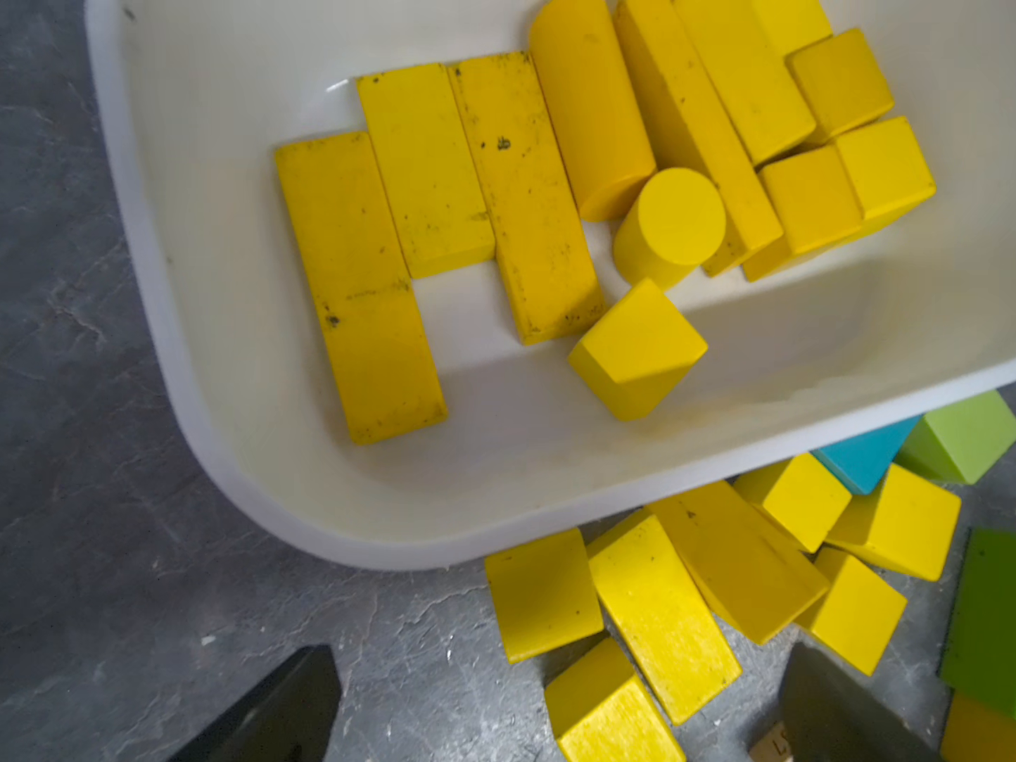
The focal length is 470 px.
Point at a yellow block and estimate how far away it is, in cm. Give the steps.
Location: (382, 364)
Endpoints: (319, 139), (401, 433)
Size in the image = √((401 - 319)² + (433 - 139)²) = 305 px
True size ≈ 9.0 cm
Distance from the camera = focal length · true size / size in the image = 470 · 9.0 / 305 = 13.9 cm
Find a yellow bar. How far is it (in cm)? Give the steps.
Location: (415, 127)
Endpoints: (383, 180), (470, 156)
Size in the image = √((470 - 383)² + (180 - 156)²) = 90 px
True size ≈ 2.9 cm
Distance from the camera = focal length · true size / size in the image = 470 · 2.9 / 90 = 15.1 cm
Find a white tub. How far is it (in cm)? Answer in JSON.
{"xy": [926, 314], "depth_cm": 16.5}
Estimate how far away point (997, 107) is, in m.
0.147
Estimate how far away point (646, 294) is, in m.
0.146
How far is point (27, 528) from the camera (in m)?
0.145
